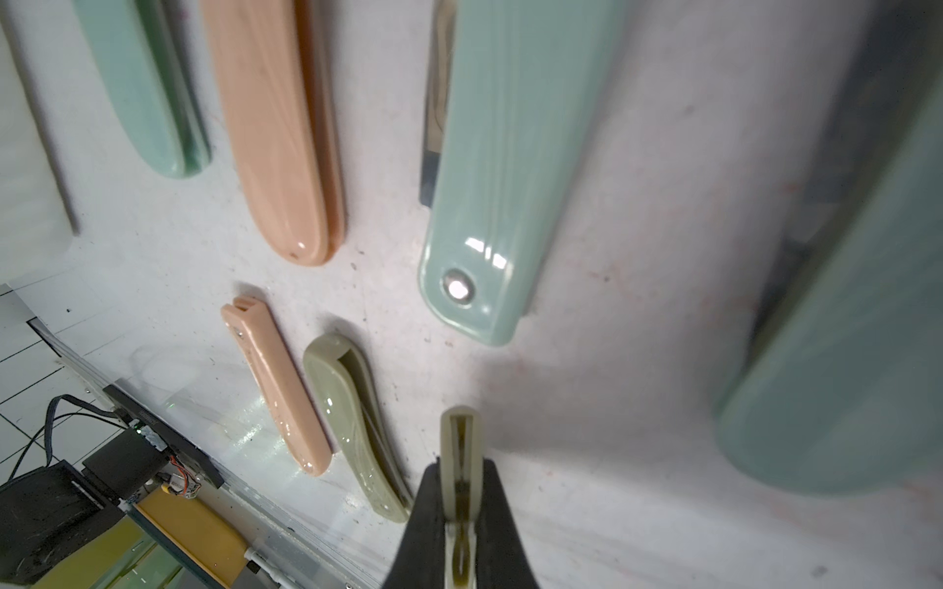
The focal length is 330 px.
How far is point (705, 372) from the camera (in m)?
0.059
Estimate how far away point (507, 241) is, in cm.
5.3
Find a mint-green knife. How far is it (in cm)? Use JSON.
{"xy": [532, 58], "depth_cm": 3.9}
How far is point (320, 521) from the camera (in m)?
0.272
